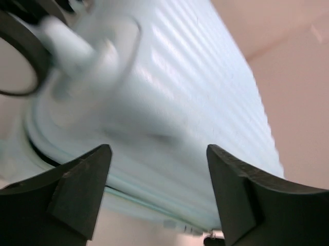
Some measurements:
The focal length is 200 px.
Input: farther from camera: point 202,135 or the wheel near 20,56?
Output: Point 202,135 is more distant.
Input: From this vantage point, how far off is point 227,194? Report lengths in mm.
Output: I'd say 104 mm.
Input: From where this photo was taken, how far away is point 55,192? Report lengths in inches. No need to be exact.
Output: The depth is 3 in.
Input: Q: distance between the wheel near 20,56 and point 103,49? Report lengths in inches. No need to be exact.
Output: 2 in
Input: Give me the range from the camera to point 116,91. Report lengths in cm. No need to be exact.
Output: Roughly 14 cm.
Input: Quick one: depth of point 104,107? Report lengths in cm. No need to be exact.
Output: 14 cm.
